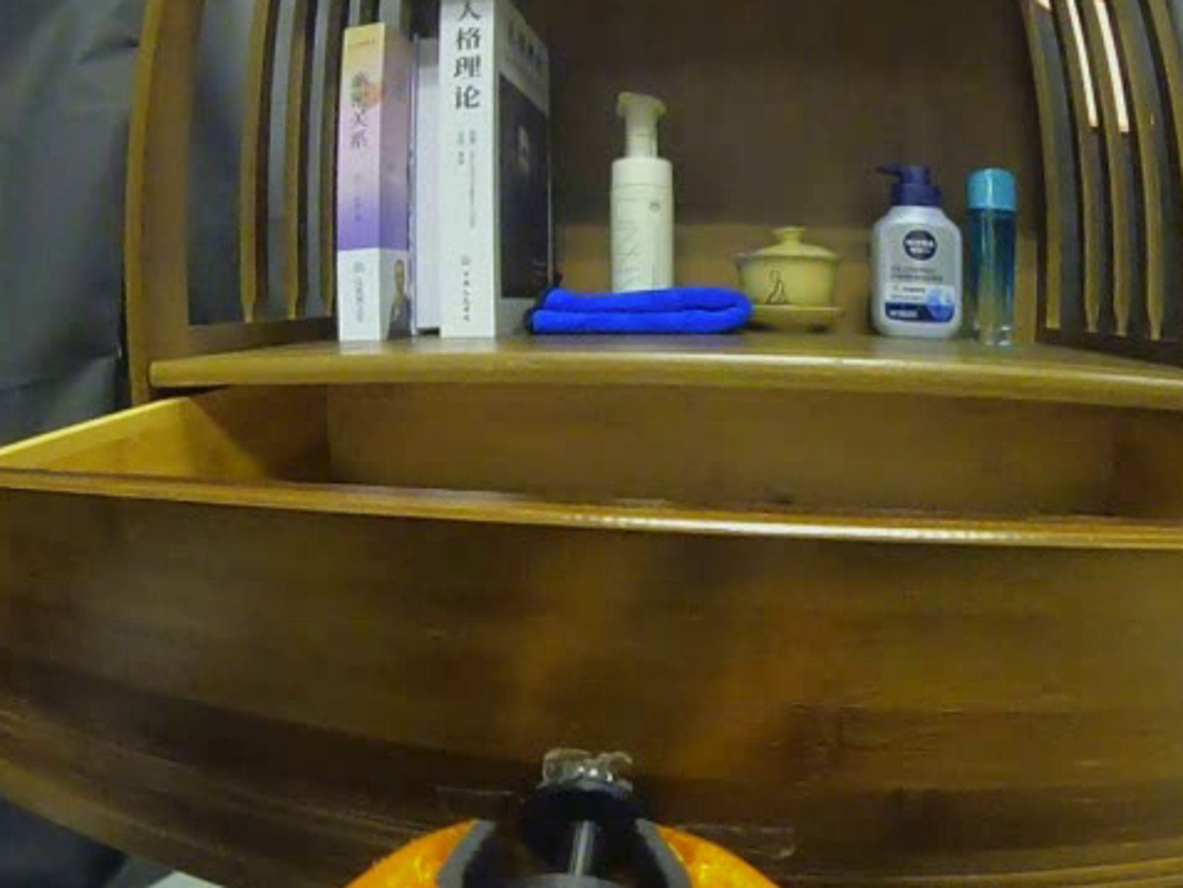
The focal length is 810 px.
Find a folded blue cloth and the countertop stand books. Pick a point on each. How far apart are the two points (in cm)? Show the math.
Folded blue cloth: pixel (641, 313), depth ≈ 47.5 cm
Countertop stand books: pixel (447, 172), depth ≈ 43.6 cm
Offset across the image ≈ 14.8 cm
Depth offset = 47.5 - 43.6 = 3.9 cm
Straight-line distance = √(offset across the image² + depth offset²) = √(14.8² + 3.9²) = 15.3 cm
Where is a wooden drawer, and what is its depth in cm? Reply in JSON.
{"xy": [715, 683], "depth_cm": 15.0}
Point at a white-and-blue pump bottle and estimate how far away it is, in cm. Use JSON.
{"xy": [916, 254], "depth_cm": 48.4}
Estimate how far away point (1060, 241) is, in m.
0.50
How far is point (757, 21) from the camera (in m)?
0.54
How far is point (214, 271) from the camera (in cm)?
84.8
